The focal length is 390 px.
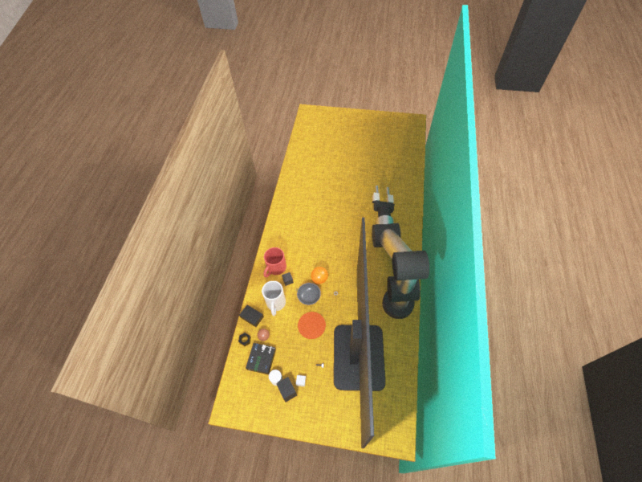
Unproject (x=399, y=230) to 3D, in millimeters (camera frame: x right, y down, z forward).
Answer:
(281, -36, 1406)

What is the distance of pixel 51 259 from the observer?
2308 mm

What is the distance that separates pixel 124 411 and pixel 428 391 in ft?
3.435

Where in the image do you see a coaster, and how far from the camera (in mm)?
(311,325), 1389 mm

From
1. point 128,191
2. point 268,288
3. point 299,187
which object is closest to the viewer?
point 268,288

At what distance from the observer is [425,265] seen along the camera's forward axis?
113.9cm

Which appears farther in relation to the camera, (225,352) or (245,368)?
(225,352)

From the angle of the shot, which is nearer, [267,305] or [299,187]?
[267,305]

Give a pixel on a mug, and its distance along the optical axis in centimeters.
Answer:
(273,292), 145.0 centimeters

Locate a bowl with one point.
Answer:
(308, 293)

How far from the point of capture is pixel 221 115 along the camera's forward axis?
1.900 meters

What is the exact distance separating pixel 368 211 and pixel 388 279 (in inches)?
16.81

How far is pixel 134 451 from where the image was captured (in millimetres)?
1760

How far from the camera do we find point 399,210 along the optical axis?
5.397 feet

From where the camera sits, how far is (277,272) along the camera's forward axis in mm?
1488

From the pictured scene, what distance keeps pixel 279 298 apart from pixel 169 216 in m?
0.556

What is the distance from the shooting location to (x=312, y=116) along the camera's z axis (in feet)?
6.455

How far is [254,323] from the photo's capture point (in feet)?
4.509

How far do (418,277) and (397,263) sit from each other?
0.079m

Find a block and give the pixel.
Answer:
(286, 390)

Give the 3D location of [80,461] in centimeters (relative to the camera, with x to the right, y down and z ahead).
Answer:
(-107.2, 98.2, 174.7)
